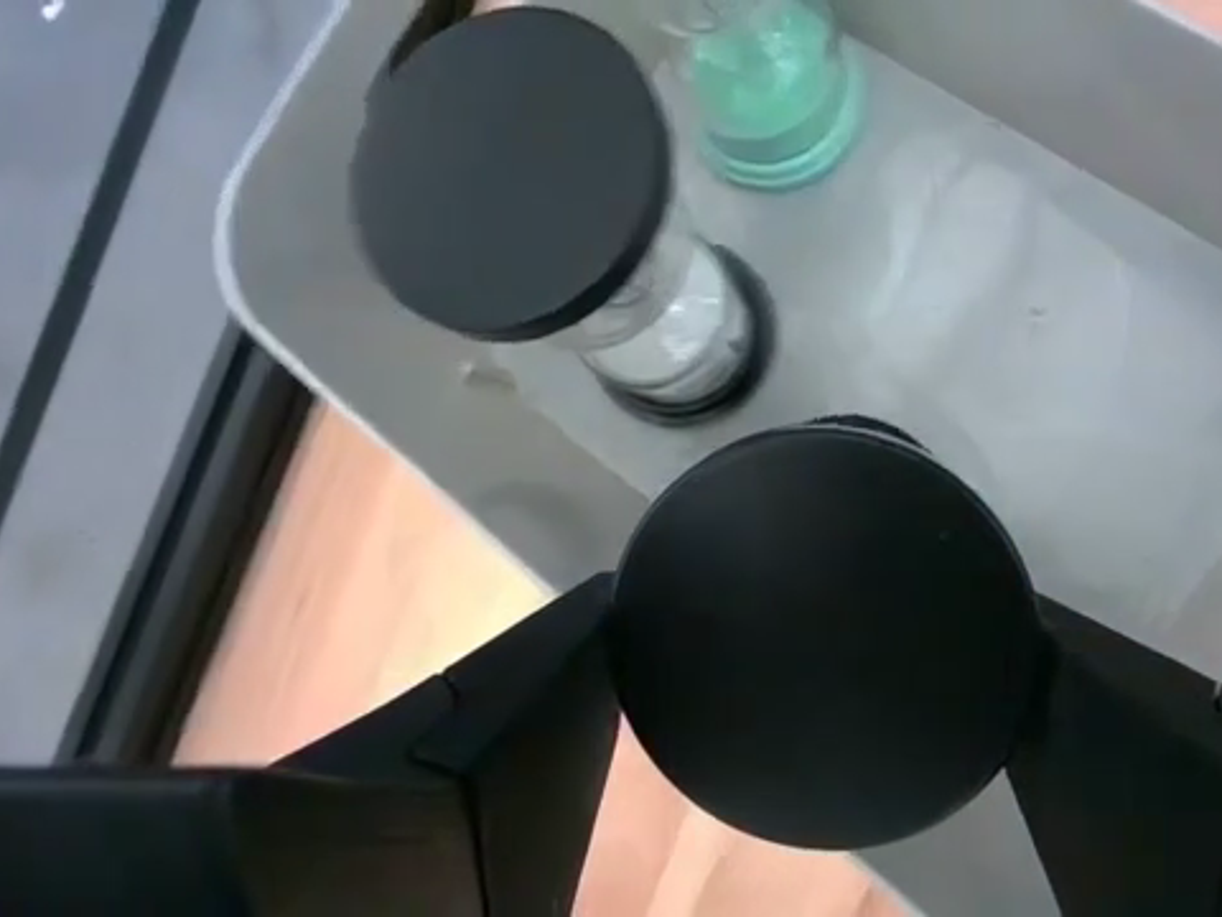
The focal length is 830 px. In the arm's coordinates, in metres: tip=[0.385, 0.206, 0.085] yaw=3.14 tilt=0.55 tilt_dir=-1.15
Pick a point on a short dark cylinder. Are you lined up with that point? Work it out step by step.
Short dark cylinder: at (823, 632)
Spot straight below the gripper: (799, 610)
Offset right in the image ~ 0.006 m
Offset up in the image ~ -0.002 m
Image right, in the arm's axes = (cos(yaw), sin(yaw)) = (cos(3.14), sin(3.14)) = (-1.000, 0.002)
Image up, in the arm's axes = (-sin(yaw), cos(yaw)) = (-0.002, -1.000)
Move = offset right * image right + offset up * image up = 0.006 * (-1.000, 0.002) + (-0.002) * (-0.002, -1.000) = (-0.006, 0.002) m
New position = tip + move = (0.385, 0.206) + (-0.006, 0.002) = (0.379, 0.208) m
Distance to move = sqrt((-0.006)**2 + 0.002**2) = 0.006 m
Lined up (within 0.02 m)? 0.006 < 0.02, so yes
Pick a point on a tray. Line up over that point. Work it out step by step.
Tray: at (1098, 332)
Spot straight below the gripper: (799, 610)
Offset right in the image ~ 0.056 m
Offset up in the image ~ 0.059 m
Image right, in the arm's axes = (cos(yaw), sin(yaw)) = (cos(3.14), sin(3.14)) = (-1.000, 0.002)
Image up, in the arm's axes = (-sin(yaw), cos(yaw)) = (-0.002, -1.000)
Move = offset right * image right + offset up * image up = 0.056 * (-1.000, 0.002) + 0.059 * (-0.002, -1.000) = (-0.056, -0.059) m
New position = tip + move = (0.385, 0.206) + (-0.056, -0.059) = (0.329, 0.147) m
Distance to move = sqrt((-0.056)**2 + (-0.059)**2) = 0.081 m
Lined up before the move (within 0.02 m)? 0.081 >= 0.02, so no
